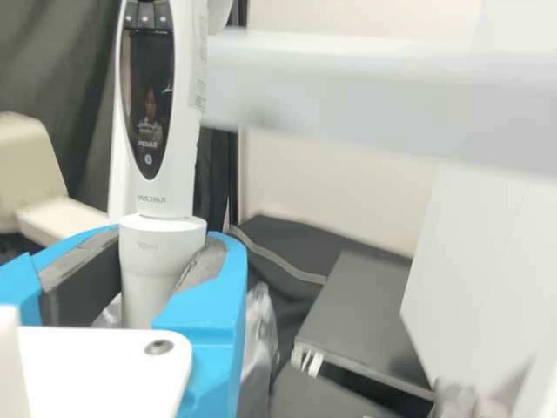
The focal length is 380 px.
Operator: Say the depth of the surface at (179, 50).
A. 10.1 cm
B. 25.6 cm
C. 40.7 cm
D. 16.1 cm
Robot: A
Operator: I'd like the distance from the camera to the surface at (238, 122).
A. 59.8 cm
B. 13.9 cm
C. 36.7 cm
D. 22.6 cm
Robot: D
Operator: please estimate depth for the surface at (351, 327)
A. 54.6 cm
B. 97.8 cm
C. 30.5 cm
D. 175.1 cm
Robot: A
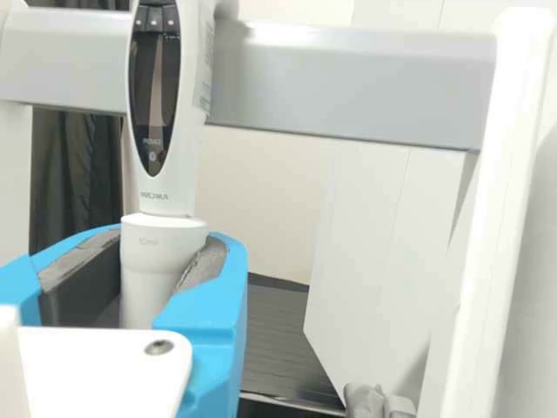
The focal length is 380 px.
Operator: Say the depth of the surface at (12, 246).
A. 48.0 cm
B. 204.5 cm
C. 23.2 cm
D. 99.0 cm
Robot: C
Operator: I'd like the distance from the camera to the surface at (470, 353).
A. 16.6 cm
B. 9.4 cm
C. 5.3 cm
Robot: A
Operator: please estimate depth for the surface at (377, 155)
A. 35.1 cm
B. 17.9 cm
C. 68.8 cm
Robot: A
